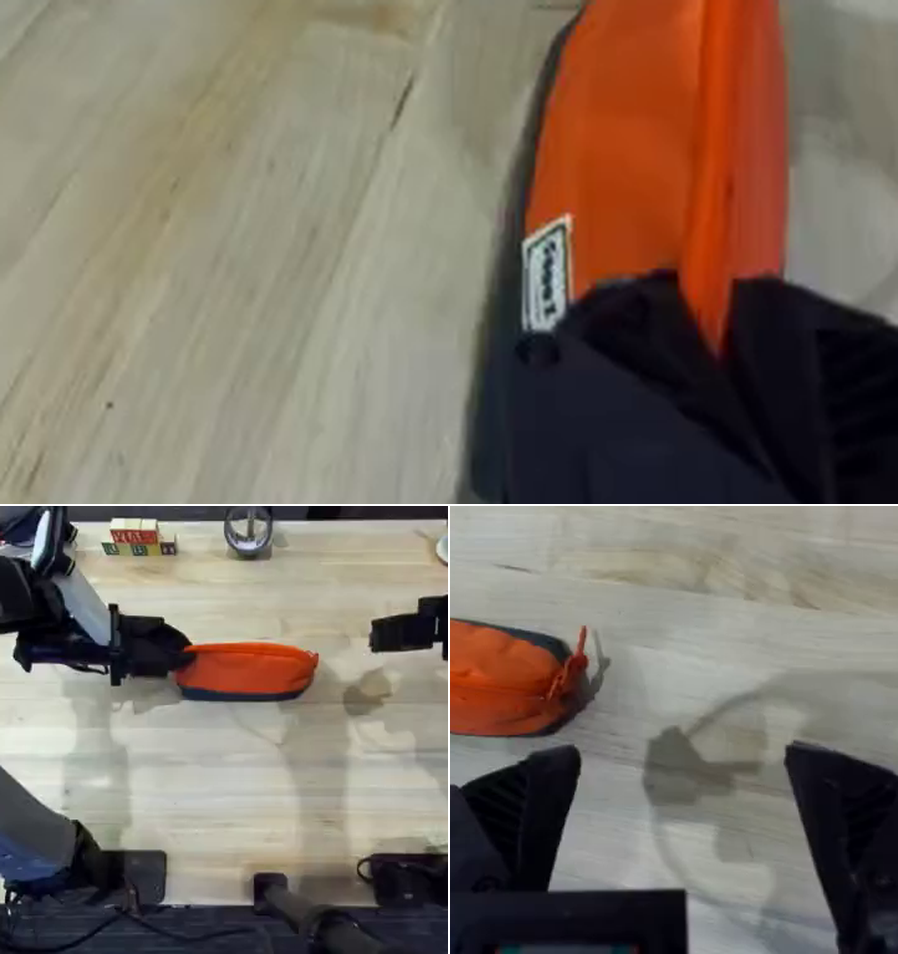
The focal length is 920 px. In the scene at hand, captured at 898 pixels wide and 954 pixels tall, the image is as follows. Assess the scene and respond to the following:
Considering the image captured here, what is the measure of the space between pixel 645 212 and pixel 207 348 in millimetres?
136

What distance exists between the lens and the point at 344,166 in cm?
32.0

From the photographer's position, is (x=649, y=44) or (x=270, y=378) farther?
(x=270, y=378)

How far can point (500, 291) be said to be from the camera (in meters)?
0.30

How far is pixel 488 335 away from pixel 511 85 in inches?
4.53

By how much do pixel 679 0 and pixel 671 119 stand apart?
38 millimetres

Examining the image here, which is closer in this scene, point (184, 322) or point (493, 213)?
point (184, 322)

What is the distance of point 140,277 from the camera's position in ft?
0.93

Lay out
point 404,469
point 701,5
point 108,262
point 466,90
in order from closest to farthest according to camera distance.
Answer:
point 701,5
point 404,469
point 108,262
point 466,90

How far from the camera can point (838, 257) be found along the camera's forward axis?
12.87 inches

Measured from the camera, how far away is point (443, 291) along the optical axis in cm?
29.5

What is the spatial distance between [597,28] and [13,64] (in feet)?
0.67

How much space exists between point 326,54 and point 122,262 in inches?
4.55

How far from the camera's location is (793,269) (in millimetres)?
320

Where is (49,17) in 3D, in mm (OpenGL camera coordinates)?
(-147, 87, -345)

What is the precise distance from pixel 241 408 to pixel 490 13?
20.1cm

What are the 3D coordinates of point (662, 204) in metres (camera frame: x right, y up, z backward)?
(0.049, 0.011, -0.209)

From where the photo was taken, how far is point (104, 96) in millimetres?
325

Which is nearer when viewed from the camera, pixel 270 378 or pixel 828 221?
pixel 270 378

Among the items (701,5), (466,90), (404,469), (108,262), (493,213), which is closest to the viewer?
(701,5)

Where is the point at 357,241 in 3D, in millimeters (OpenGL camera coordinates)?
(-30, 3, -302)

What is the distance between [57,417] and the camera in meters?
0.26

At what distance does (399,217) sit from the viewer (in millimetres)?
311
